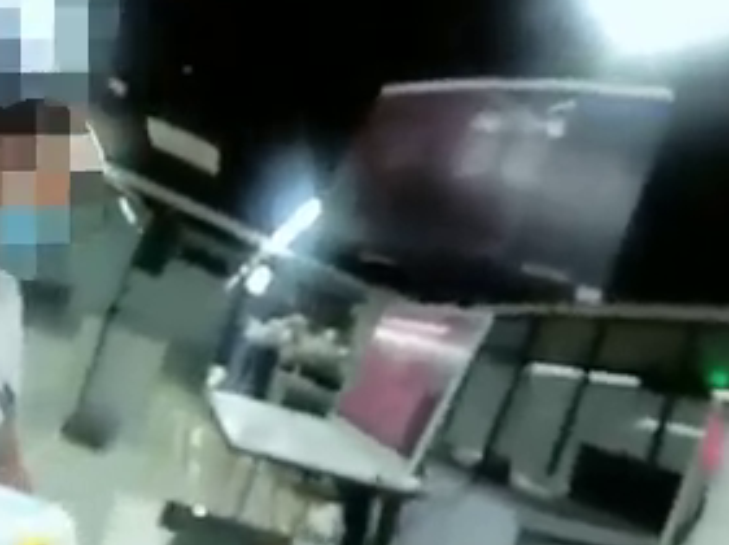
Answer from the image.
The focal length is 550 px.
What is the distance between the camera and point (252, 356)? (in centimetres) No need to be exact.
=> 504 cm.
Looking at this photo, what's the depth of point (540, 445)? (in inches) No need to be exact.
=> 163 in.
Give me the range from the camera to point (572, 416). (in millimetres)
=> 4005 mm.
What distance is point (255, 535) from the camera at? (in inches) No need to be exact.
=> 24 in.
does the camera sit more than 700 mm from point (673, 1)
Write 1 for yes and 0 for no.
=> 1
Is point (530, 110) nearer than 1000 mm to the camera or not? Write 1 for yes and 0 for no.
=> 1
